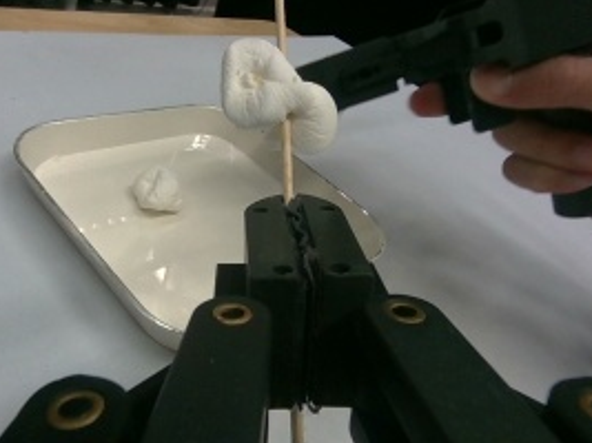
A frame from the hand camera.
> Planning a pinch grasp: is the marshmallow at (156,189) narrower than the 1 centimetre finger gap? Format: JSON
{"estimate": false}
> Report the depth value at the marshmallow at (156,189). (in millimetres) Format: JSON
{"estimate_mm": 235}
